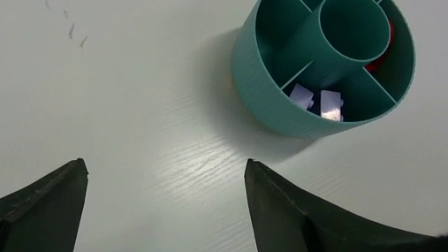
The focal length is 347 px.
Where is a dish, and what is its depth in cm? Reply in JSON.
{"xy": [247, 64], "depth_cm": 30.4}
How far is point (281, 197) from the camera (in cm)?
10.0
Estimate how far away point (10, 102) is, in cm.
33.3
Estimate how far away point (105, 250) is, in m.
0.313
